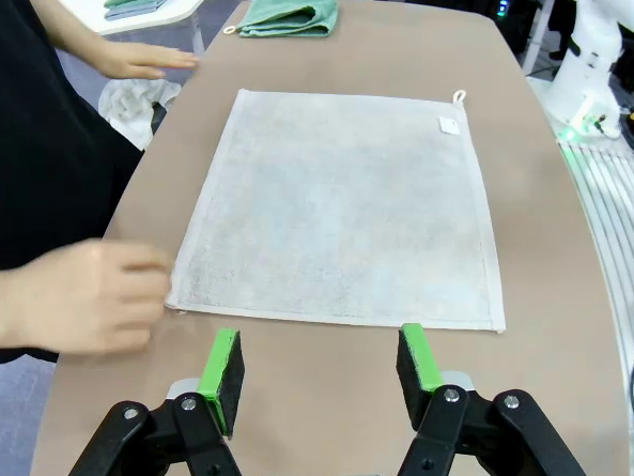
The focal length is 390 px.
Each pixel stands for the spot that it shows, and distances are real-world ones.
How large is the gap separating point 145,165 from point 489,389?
48.3 cm

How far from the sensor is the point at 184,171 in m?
0.470

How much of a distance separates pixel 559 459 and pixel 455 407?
0.033m

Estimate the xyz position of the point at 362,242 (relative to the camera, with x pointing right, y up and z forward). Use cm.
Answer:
(4.8, -0.4, 40.3)

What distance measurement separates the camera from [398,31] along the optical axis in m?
0.682

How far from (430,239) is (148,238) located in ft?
1.028

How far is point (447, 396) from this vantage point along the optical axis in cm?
9.8

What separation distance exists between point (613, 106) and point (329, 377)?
861mm

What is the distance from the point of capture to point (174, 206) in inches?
17.23

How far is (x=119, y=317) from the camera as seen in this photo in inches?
10.81

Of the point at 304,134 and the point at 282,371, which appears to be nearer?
the point at 282,371

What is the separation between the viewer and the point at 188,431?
0.086 metres

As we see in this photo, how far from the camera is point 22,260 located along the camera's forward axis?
32.4cm

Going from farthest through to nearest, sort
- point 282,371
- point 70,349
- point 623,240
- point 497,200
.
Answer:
point 623,240 > point 497,200 > point 282,371 > point 70,349

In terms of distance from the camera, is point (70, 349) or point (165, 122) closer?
point (70, 349)

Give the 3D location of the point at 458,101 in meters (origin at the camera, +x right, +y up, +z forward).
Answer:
(0.218, 0.212, 0.547)

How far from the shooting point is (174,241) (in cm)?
40.9

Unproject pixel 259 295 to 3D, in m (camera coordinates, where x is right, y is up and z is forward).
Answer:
(-0.056, -0.056, 0.370)

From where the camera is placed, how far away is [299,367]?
1.085 feet

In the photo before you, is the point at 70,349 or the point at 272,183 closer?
the point at 70,349

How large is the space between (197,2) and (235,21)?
0.803 ft

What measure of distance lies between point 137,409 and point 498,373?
0.325 m

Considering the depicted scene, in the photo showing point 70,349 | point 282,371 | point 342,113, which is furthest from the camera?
point 342,113
